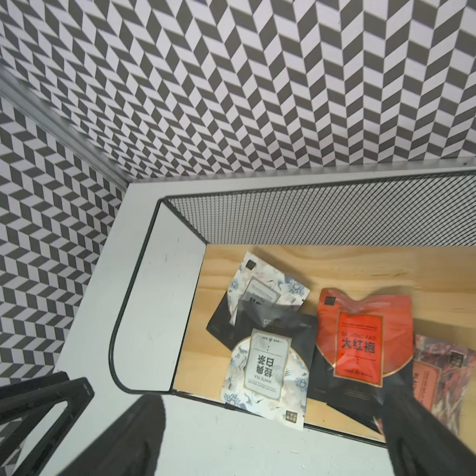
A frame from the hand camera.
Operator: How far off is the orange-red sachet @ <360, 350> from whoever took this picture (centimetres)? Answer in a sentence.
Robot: The camera is 21.6 centimeters from the orange-red sachet @ <360, 350>.
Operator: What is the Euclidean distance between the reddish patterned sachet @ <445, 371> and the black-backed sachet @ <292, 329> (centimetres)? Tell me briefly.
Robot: 11.5 centimeters
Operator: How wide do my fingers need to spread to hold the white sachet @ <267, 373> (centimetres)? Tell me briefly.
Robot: 7.2 centimeters
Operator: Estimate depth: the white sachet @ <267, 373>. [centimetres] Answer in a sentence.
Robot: The white sachet @ <267, 373> sits about 23.6 centimeters away.
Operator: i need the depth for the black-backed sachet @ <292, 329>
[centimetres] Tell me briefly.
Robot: Roughly 24.1 centimeters from the viewpoint.
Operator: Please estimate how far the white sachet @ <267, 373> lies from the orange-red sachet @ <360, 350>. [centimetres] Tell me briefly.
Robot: Approximately 8.1 centimeters.
